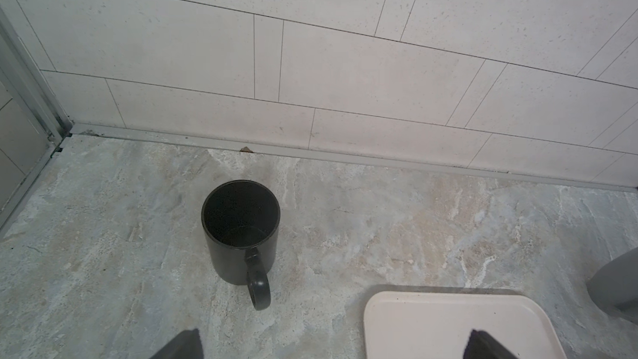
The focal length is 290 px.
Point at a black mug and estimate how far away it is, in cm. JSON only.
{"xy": [240, 210], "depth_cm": 35.8}
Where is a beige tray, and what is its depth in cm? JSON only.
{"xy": [417, 326], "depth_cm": 36.7}
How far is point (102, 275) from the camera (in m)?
0.332
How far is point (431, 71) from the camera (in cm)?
43.6
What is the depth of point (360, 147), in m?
0.547
